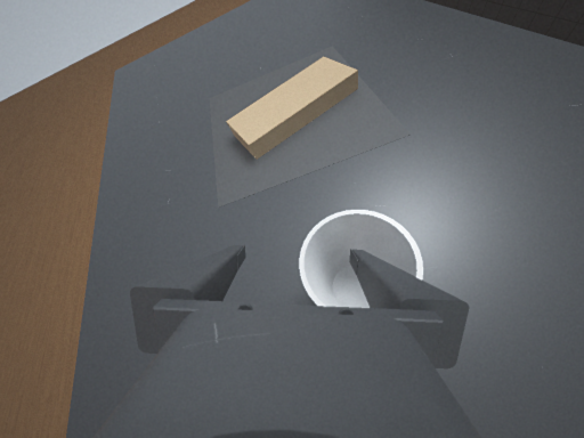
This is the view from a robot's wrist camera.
Along the camera's viewing axis, the box at (293,105) is 32.2cm out.
The distance from the camera to the cup at (334,254) is 19.1cm.
The direct distance between pixel (61,350) and the box at (293,105) works out to 140.2cm.
The z-distance from the camera to pixel (25,233) is 146.8cm.
The segment joining the cup at (334,254) and pixel (451,144) has a length of 20.1cm.
In this photo, of pixel (483,241) and pixel (451,144), the one closer to the camera is pixel (483,241).
The depth of pixel (61,350) exceeds that of pixel (373,58) by 58.4cm.
